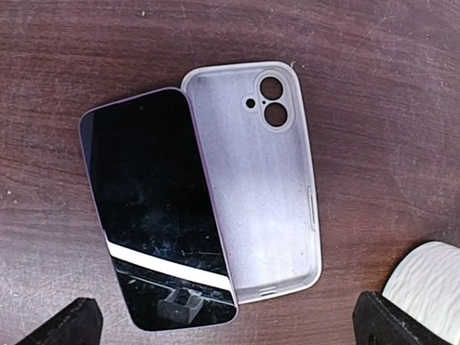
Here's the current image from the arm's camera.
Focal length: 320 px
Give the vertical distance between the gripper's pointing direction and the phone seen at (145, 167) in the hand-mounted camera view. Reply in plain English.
Roughly 0.7 cm up.
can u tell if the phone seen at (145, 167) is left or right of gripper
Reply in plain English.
I'd say left.
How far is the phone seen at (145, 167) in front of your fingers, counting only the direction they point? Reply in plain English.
9.4 cm more.
